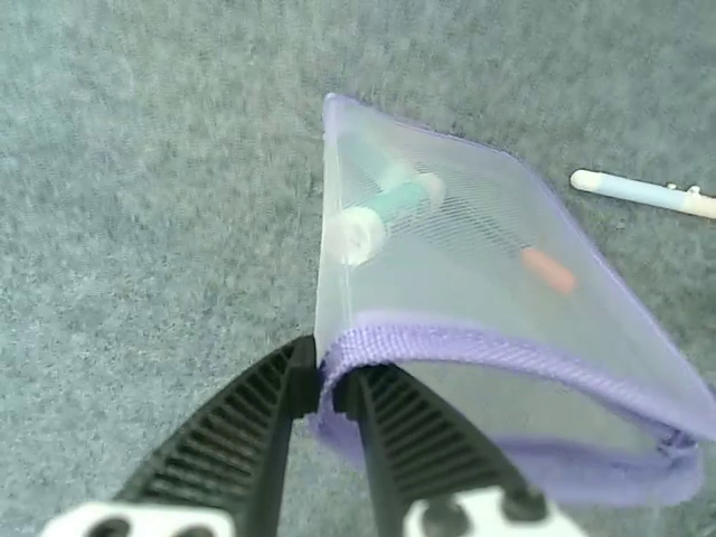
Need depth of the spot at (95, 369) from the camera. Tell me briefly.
10.7 inches, roughly.
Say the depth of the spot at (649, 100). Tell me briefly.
Close to 12.9 inches.
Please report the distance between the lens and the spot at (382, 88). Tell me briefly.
Roughly 11.9 inches.
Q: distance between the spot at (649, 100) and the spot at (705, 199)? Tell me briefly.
Around 2.9 inches.
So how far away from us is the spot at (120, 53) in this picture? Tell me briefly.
It's about 11.1 inches away.
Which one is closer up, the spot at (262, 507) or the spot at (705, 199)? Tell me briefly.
The spot at (262, 507) is nearer.
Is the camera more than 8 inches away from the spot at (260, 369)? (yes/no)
No.
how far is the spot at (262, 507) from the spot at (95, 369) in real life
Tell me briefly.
8.9 inches
